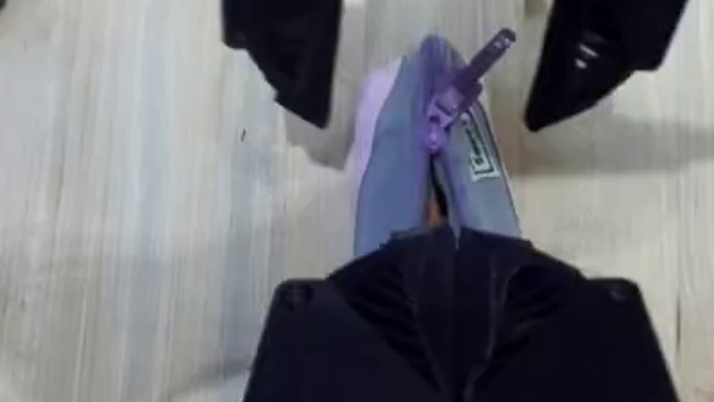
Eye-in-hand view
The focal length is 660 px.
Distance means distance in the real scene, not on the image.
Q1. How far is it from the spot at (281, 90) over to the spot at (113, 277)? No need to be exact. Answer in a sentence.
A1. The vector from the spot at (281, 90) to the spot at (113, 277) has a length of 159 millimeters.

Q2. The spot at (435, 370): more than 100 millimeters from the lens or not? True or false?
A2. true

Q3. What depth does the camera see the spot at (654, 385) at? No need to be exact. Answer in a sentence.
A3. From the lens, the spot at (654, 385) is about 128 millimeters away.

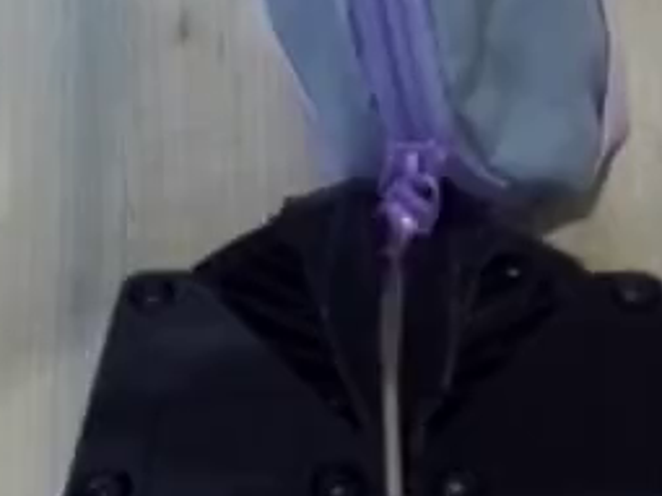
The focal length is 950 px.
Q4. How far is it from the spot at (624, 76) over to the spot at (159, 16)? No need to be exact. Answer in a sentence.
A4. The vector from the spot at (624, 76) to the spot at (159, 16) has a length of 135 millimeters.

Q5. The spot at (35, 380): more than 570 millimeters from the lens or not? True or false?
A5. false

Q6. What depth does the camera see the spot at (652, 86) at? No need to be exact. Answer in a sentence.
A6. From the lens, the spot at (652, 86) is about 244 millimeters away.

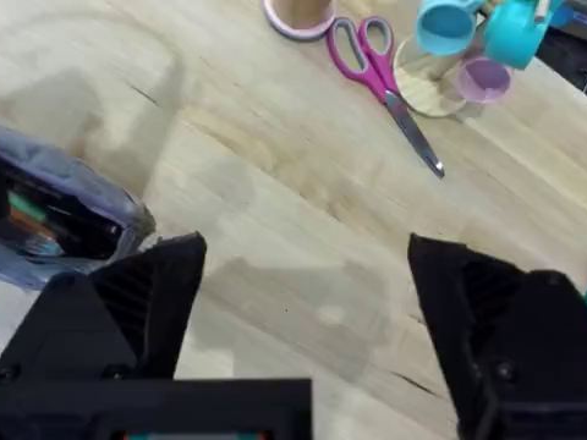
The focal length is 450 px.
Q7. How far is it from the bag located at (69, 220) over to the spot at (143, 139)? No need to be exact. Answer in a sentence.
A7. The vector from the bag located at (69, 220) to the spot at (143, 139) has a length of 106 millimeters.

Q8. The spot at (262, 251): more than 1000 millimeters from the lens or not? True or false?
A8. false

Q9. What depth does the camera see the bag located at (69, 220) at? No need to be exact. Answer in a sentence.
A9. From the lens, the bag located at (69, 220) is about 384 millimeters away.

